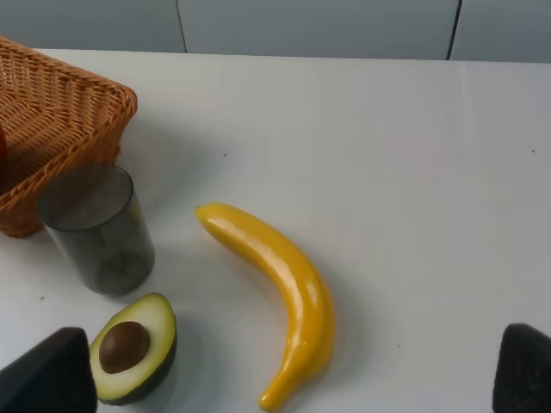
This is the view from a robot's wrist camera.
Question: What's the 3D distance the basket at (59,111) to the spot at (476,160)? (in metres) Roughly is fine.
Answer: 0.43 metres

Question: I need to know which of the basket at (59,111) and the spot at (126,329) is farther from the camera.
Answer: the basket at (59,111)

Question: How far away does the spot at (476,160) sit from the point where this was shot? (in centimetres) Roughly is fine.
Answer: 53 centimetres

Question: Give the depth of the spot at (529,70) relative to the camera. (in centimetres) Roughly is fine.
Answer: 62 centimetres

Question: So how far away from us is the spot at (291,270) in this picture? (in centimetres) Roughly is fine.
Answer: 40 centimetres

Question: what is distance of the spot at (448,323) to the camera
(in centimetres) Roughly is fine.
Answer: 41 centimetres

